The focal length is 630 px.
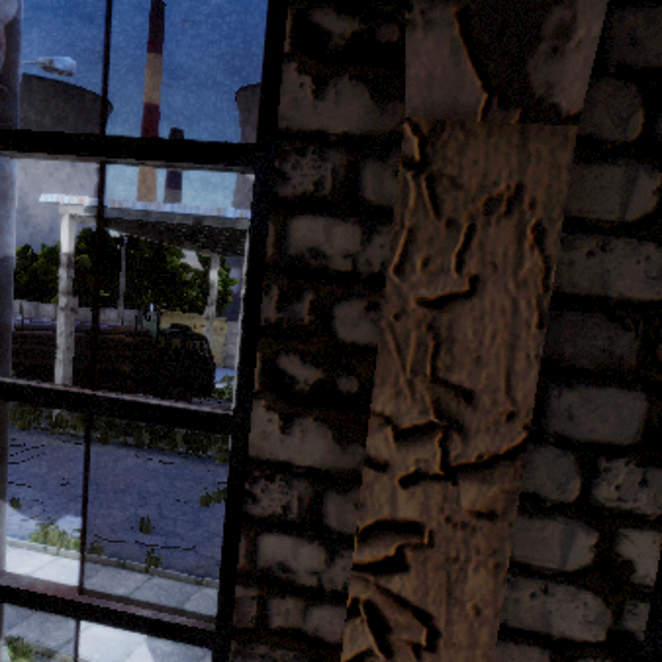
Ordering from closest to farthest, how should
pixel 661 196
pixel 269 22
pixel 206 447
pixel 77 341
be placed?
pixel 661 196 → pixel 269 22 → pixel 206 447 → pixel 77 341

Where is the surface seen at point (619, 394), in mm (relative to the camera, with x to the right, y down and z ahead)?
(1034, 237, 2215)

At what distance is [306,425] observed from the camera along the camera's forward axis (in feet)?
8.12

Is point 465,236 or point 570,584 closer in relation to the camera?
point 465,236

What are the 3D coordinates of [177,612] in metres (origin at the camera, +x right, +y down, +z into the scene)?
(-0.70, 1.29, 2.74)

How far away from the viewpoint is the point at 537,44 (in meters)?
1.40

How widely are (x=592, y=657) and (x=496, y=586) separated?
1.06m

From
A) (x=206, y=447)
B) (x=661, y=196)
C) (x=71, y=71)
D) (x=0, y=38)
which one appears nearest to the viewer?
(x=661, y=196)

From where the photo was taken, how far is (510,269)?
153 cm

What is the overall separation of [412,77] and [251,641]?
2215 mm

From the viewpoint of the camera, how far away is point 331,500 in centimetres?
245

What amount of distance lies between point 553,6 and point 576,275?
3.63ft

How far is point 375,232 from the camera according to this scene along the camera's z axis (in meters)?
2.41

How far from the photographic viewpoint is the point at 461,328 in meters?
1.56

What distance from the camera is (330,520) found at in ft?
8.05

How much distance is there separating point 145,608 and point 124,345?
25799 millimetres

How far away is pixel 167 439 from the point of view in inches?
853

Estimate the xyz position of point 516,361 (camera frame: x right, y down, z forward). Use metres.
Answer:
(0.45, 0.08, 1.53)

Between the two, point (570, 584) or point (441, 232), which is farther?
point (570, 584)

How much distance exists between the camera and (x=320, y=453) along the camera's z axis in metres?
2.46

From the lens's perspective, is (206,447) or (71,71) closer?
(71,71)

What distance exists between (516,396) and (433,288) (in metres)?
0.33

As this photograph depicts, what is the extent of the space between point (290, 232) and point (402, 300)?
3.29 ft
